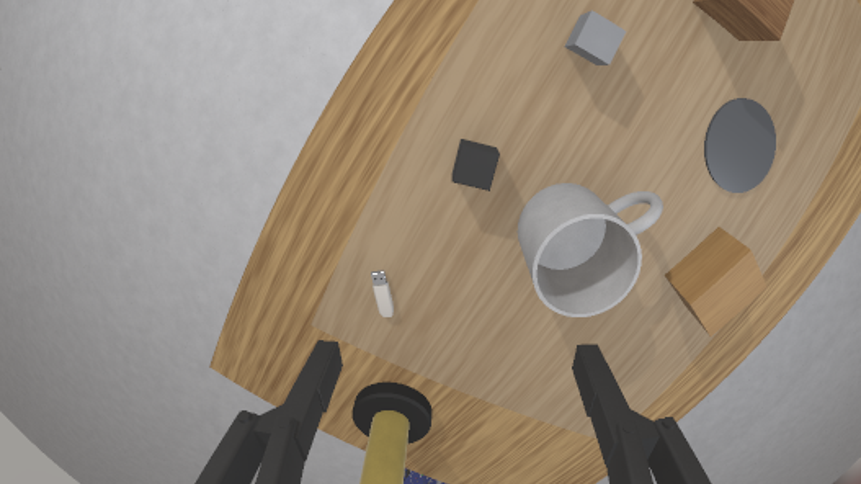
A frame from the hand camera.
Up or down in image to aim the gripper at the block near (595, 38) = up
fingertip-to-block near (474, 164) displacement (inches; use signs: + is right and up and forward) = (0.4, 1.7, 6.3)
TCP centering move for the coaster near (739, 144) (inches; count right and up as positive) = (10.2, 2.7)
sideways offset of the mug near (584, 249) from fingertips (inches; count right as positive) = 4.3
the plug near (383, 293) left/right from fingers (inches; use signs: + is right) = -2.7
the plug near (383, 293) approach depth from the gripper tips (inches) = 7.1
